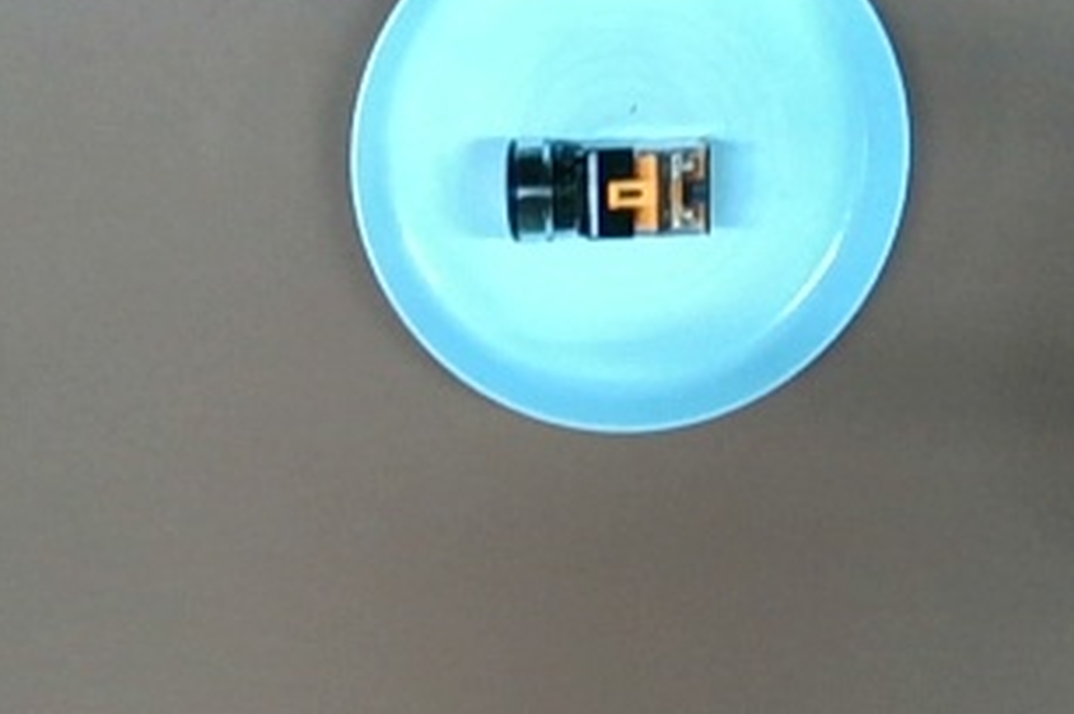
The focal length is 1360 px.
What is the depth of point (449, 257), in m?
0.479
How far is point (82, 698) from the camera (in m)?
0.554
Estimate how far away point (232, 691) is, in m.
0.550
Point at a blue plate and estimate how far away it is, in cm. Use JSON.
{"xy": [460, 271], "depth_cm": 48.1}
